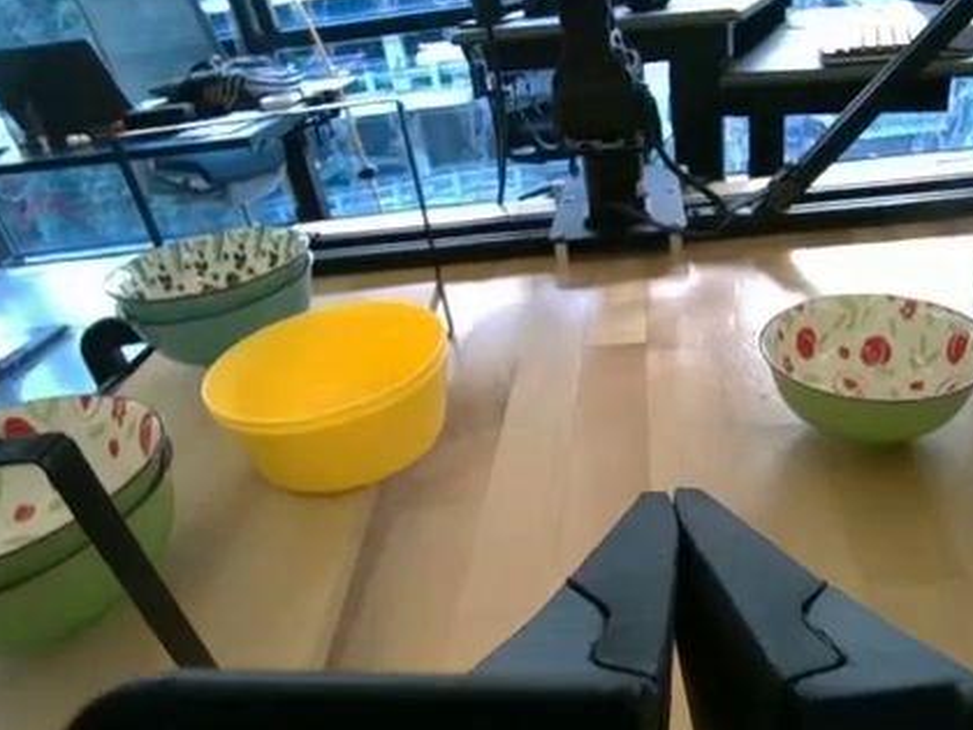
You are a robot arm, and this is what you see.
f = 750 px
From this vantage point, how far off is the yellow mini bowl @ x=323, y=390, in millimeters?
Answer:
406 millimetres
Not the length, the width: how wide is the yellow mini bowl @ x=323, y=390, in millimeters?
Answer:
101 millimetres
